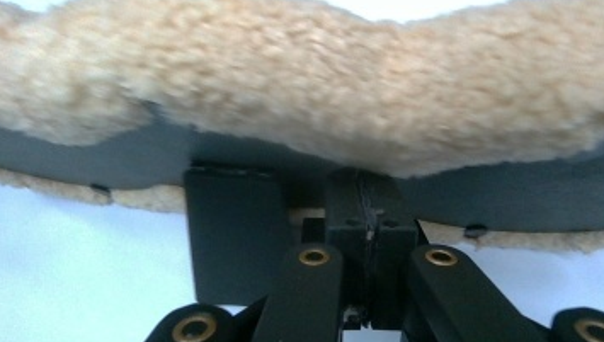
| the spot at pixel (302, 247)–the spot at pixel (196, 307) distance (millimeters) | 23 |
| the spot at pixel (228, 271)–the spot at pixel (582, 252) distance (millimeters) | 157 |
| the spot at pixel (288, 155)–the spot at pixel (274, 256) distance (millimeters) | 52 |
| the spot at pixel (582, 252) depth (from camera) (millimeters) | 160 |
| the spot at pixel (228, 271) distance from lens (millimeters) | 142 |
